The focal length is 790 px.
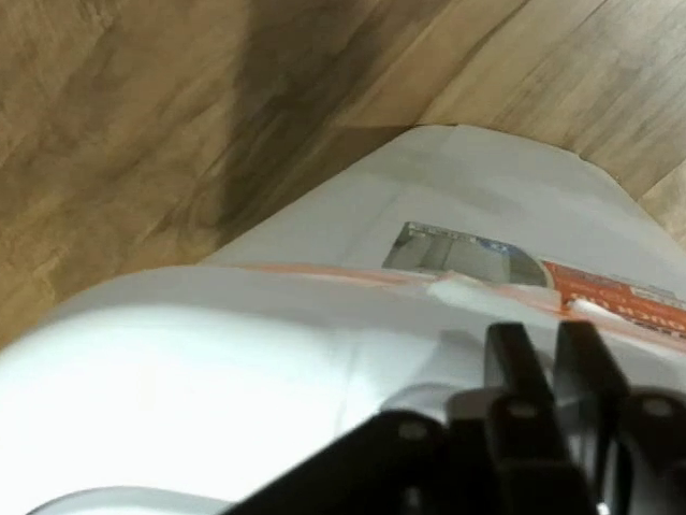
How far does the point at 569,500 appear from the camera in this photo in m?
0.094

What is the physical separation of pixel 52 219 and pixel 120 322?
0.694 metres

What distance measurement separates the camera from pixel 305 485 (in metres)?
0.106

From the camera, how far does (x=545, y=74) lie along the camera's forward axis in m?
0.691

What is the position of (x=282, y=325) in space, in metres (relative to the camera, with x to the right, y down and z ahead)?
(-0.013, 0.016, 0.180)

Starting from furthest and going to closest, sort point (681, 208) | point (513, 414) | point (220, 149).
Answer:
1. point (220, 149)
2. point (681, 208)
3. point (513, 414)

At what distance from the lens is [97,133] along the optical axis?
79.4 centimetres

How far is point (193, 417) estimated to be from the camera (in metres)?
0.174

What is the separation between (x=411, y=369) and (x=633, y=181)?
0.587 meters

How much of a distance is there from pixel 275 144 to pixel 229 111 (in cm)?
5.3

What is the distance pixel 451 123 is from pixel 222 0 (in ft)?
0.765

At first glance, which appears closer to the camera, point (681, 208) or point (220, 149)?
point (681, 208)

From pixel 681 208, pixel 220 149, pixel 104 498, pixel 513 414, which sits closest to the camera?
pixel 513 414

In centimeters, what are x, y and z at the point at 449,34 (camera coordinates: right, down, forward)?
(9.4, -19.5, 70.0)

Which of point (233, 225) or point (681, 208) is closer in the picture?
point (681, 208)

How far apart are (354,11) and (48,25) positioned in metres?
0.291

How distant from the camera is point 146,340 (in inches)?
7.09

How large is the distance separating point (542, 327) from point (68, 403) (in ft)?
0.366

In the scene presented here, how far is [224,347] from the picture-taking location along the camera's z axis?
178 mm

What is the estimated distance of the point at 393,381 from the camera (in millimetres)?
171

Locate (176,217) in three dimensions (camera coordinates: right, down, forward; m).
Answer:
(-0.164, -0.039, 0.802)

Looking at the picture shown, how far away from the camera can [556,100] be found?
2.280 ft
